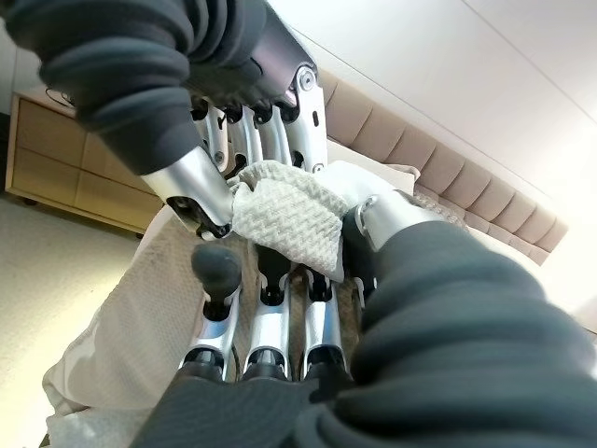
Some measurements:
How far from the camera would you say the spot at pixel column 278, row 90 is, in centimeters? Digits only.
10.0

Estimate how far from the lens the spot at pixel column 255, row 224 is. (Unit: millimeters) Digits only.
81

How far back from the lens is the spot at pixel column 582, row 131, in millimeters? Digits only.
1465

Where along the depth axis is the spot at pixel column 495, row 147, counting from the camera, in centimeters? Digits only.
145.0

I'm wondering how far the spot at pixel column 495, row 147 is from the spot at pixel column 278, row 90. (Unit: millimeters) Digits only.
1738

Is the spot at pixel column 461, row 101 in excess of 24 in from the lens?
Yep.

